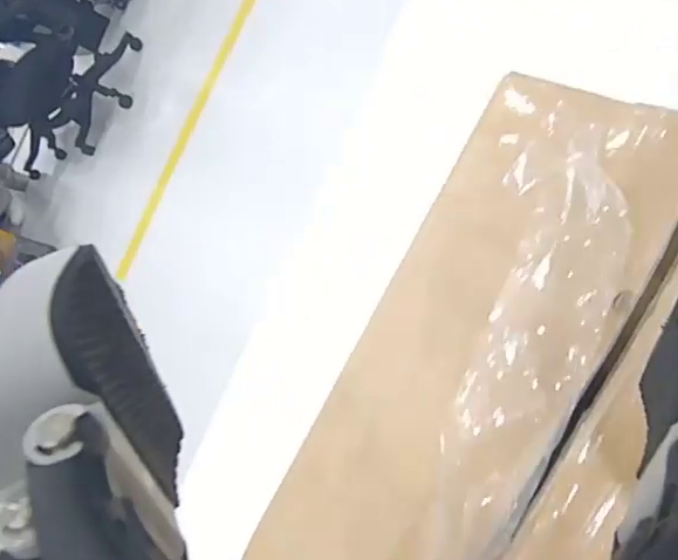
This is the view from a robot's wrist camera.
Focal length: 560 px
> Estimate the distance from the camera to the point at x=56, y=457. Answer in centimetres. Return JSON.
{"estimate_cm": 8.3}
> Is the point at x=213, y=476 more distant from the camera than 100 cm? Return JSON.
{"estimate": false}
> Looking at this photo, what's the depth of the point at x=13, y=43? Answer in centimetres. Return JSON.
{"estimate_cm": 293.1}
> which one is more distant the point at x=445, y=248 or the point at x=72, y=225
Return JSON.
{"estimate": "point at x=72, y=225"}
